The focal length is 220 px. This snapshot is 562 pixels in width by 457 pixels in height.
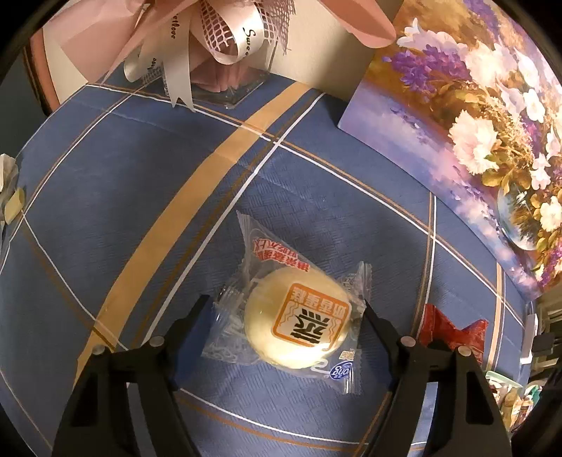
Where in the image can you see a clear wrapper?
(299,323)

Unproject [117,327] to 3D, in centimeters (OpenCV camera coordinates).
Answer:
(-11.9, 6.3, 11.5)

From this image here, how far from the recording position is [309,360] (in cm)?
9.2

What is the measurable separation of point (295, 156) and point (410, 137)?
0.142 m

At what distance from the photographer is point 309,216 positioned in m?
0.177

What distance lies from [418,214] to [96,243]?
1.061 ft

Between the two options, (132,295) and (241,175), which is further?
(241,175)

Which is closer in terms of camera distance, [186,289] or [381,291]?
[186,289]

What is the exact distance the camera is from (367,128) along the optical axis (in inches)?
8.46

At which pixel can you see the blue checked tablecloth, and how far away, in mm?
(140,196), 154 mm

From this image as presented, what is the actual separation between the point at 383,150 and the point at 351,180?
0.077m

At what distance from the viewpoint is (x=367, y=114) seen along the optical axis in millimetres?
202

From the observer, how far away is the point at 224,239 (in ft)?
0.512

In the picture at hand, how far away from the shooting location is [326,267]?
0.538ft

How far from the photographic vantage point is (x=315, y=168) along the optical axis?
19.9 cm

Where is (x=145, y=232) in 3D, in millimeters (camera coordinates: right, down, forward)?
(-105, -7, 145)

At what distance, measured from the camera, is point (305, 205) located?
0.181 metres

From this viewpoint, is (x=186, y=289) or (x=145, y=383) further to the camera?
(x=186, y=289)
